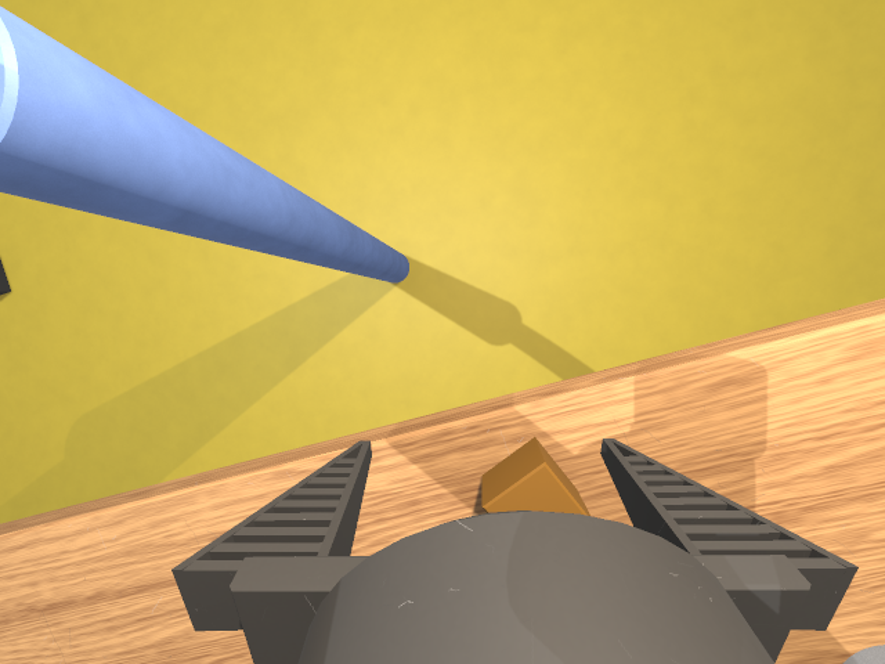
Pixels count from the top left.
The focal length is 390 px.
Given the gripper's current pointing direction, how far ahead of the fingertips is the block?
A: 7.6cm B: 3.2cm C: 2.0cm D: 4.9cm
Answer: B
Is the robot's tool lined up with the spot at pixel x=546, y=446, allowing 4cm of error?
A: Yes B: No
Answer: B
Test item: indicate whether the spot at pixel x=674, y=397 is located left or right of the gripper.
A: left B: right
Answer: B
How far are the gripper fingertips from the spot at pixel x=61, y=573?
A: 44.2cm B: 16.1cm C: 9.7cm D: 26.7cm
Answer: D
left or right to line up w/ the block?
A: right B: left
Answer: A
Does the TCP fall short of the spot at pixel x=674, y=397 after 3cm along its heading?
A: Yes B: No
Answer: A
